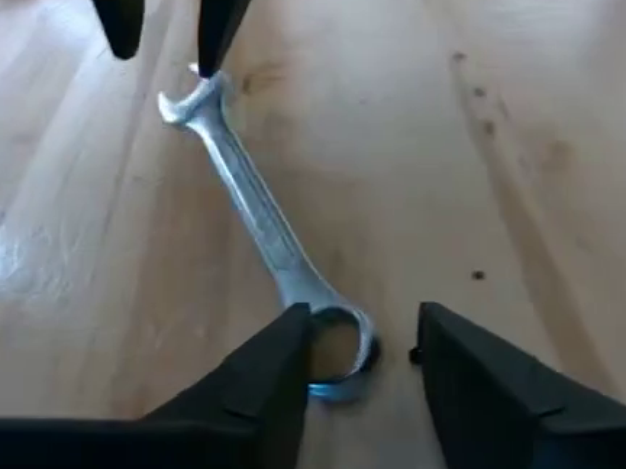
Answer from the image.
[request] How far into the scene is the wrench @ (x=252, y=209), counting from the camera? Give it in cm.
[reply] 15.2
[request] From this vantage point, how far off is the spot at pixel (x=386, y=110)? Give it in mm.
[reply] 175
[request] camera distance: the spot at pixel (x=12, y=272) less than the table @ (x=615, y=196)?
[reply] no
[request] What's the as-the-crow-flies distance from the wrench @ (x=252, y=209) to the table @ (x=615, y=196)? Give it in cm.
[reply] 10.8
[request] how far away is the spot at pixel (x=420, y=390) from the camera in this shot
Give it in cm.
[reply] 10.6
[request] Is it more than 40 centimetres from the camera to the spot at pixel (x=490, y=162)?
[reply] no
